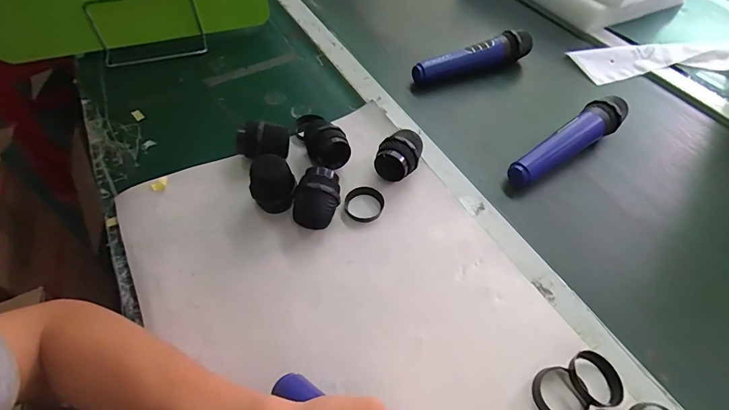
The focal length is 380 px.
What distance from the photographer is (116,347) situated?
282 mm

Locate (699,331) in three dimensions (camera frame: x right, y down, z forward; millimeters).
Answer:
(410, 155, 471)

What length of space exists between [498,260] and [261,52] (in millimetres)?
505

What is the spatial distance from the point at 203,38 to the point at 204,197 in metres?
0.341

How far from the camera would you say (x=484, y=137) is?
0.587 meters

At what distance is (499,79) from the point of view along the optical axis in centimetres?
61.7

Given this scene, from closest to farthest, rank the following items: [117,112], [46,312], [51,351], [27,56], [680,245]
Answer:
1. [51,351]
2. [46,312]
3. [680,245]
4. [117,112]
5. [27,56]

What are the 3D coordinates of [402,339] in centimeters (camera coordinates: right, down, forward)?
(3.4, 12.2, 34.8)

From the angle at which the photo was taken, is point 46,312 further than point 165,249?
No

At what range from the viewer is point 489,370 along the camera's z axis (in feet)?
1.101

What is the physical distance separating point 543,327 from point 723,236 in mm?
332

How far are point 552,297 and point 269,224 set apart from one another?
0.302m

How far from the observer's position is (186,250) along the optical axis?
1.322 feet

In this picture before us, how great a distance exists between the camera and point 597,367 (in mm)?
330

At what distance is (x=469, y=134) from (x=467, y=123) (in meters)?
0.019

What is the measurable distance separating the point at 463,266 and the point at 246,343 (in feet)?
0.729

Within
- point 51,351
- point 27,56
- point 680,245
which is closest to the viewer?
point 51,351

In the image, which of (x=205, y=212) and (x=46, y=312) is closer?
(x=46, y=312)

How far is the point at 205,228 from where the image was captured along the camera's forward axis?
421 mm

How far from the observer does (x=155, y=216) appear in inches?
16.81

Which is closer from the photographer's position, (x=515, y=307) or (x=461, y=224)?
(x=515, y=307)

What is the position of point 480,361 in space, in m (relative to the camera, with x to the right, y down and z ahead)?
(0.103, 0.138, 0.340)

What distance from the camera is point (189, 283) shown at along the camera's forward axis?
384mm
